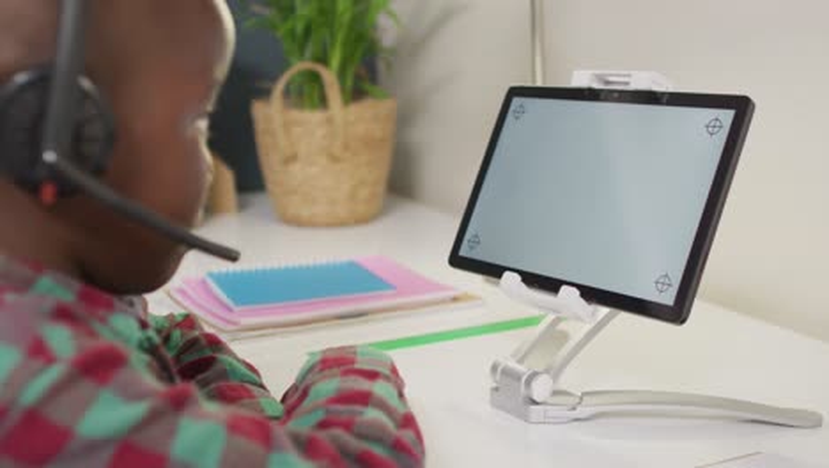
The distance from the camera to the stand base near (647, 405) is 1.2m.
The estimated length of the notebook near (317, 309) is 0.3m.
Judging from the image, the stand base near (647, 405) is about 0.3m long.
The real-world width of the tablet is close to 0.2m.
The scene depth at the tablet is 1.3m.
The wicker basket has a width of 0.2m.
